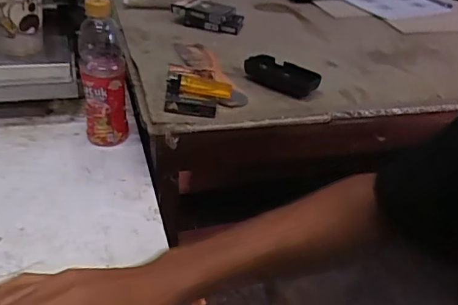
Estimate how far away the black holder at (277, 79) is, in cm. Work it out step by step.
Endpoints: (244, 61), (317, 88)
True size ≈ 10.9 cm
Size in the image = √((317 - 244)² + (88 - 61)²) = 78 px
Focal length ≈ 490 px
Distance from the camera = focal length × true size / size in the image = 490 × 10.9 / 78 = 68.5 cm
